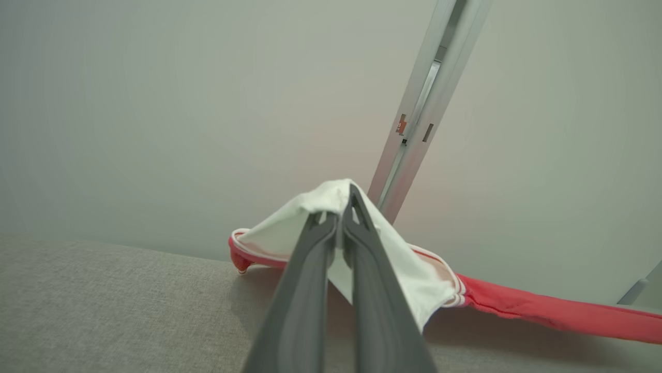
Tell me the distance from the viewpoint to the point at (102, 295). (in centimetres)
16.6 centimetres, roughly.

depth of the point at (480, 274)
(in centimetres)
Estimated at 62.5 centimetres.

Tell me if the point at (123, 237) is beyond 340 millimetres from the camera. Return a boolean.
True

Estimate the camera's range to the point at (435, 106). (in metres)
Its depth is about 0.449 metres.

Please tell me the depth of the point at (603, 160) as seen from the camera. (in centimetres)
Depth: 52.1 centimetres.

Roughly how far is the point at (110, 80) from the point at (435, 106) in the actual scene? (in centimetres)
Around 54.1 centimetres, point to point.

